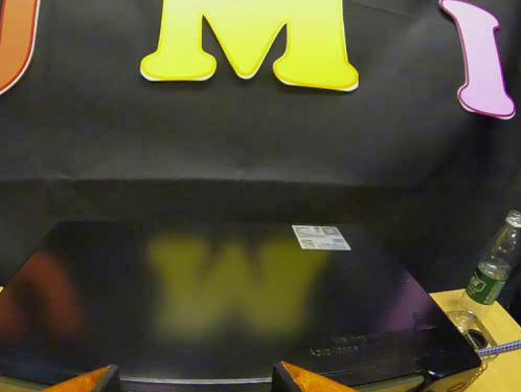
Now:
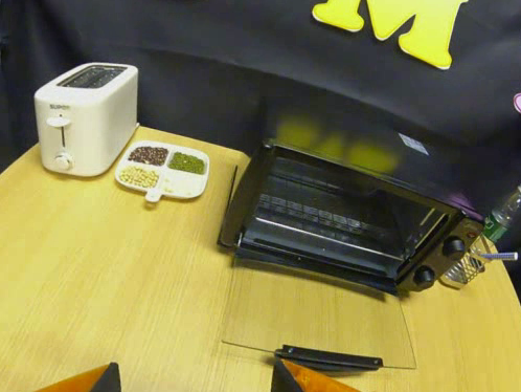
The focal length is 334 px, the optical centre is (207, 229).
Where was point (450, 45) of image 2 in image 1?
[348, 53]
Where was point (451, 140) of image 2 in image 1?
[394, 188]
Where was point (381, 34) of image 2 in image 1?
[245, 69]
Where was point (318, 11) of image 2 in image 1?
[149, 65]
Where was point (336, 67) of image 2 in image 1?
[198, 141]
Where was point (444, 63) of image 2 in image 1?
[348, 81]
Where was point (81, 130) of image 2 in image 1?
out of view
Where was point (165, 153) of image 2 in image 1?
out of view
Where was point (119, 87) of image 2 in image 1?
out of view
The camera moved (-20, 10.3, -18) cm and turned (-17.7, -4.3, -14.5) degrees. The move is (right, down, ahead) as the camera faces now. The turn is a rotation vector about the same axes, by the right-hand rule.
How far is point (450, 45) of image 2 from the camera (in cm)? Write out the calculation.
Same point in image 1: (348, 53)
Lens distortion: too large to triangulate
Depth ≈ 49.6 cm
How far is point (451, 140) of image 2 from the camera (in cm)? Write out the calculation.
Same point in image 1: (394, 188)
Lens distortion: too large to triangulate
Depth ≈ 64.5 cm
